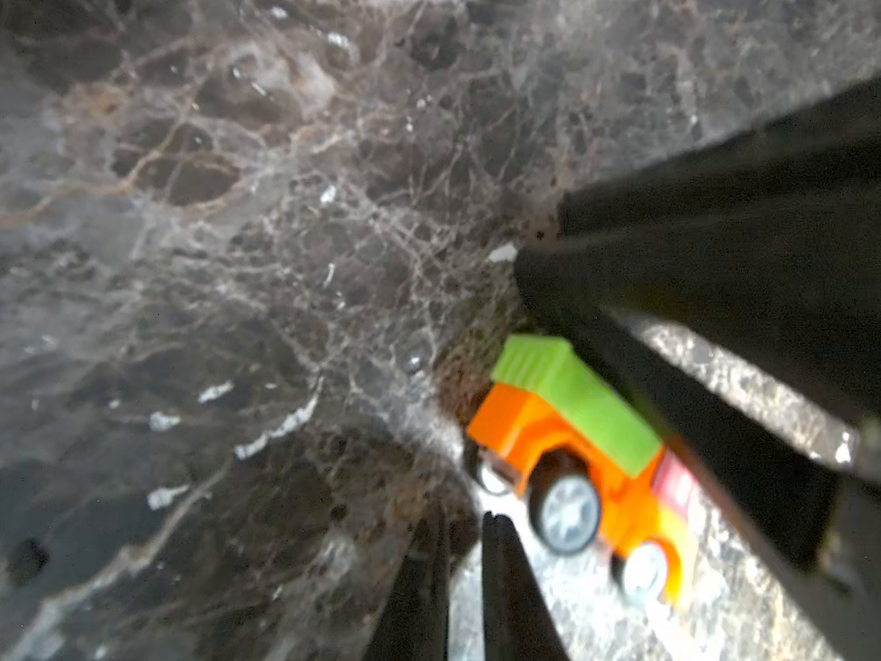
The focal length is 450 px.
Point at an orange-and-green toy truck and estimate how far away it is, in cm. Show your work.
Pixel: (570, 449)
Edge pixels: (495, 383), (684, 576)
Span in the image = sqrt((684 - 495)**2 + (576 - 383)**2) = 270 px
Physical span ~ 5.4 cm
Depth = focal length * physical span / span in the image = 450 * 5.4 / 270 = 9.0 cm
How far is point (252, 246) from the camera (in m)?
0.087
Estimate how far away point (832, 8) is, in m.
0.139
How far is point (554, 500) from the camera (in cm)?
7.9
